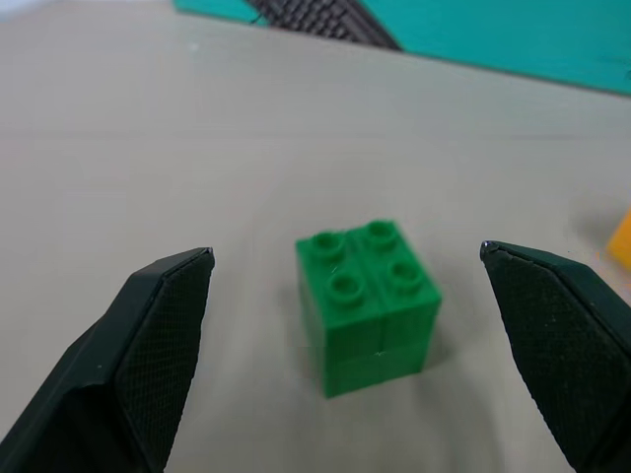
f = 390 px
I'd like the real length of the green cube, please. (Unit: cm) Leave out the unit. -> 4.8
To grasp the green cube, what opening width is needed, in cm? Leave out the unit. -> 3.2
